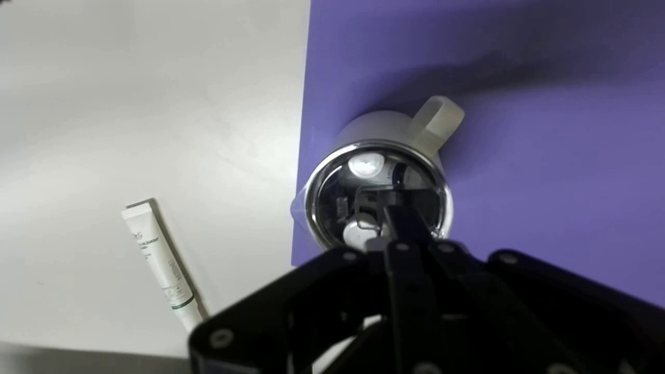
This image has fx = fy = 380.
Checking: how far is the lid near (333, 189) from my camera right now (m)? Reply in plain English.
From where the picture was taken, the lid near (333, 189) is about 0.228 meters away.
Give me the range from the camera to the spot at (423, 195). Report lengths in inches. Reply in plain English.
In camera coordinates, the spot at (423, 195) has a depth of 8.4 inches.
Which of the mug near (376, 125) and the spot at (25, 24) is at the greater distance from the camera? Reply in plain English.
Seen from the camera, of the mug near (376, 125) and the spot at (25, 24) the further one is the spot at (25, 24).
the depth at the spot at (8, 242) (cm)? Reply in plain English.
The spot at (8, 242) appears at a camera distance of 41.2 centimeters.
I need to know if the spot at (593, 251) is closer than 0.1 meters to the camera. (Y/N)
N
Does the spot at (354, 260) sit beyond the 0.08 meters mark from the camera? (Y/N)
Y
